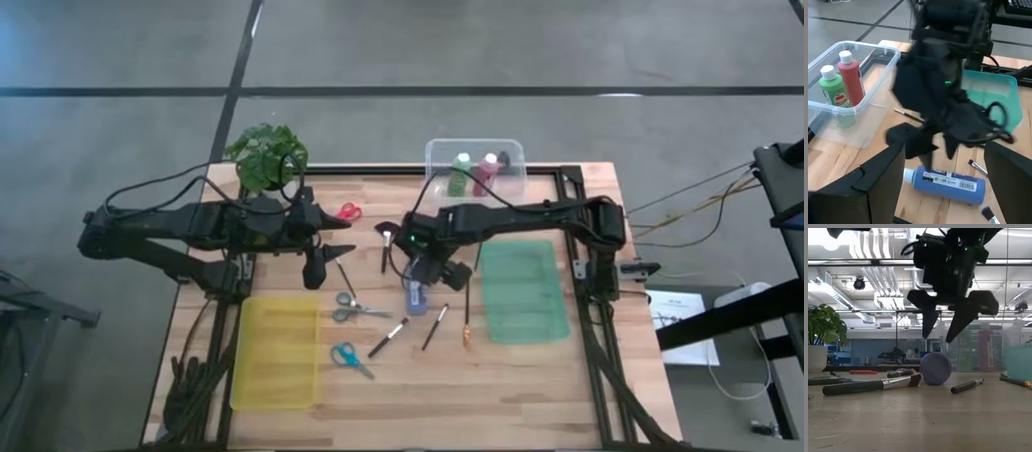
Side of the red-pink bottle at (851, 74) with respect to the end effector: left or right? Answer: left
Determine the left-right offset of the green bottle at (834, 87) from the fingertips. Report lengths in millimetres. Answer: left: 216
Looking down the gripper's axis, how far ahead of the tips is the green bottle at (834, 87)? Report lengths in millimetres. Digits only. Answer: 336
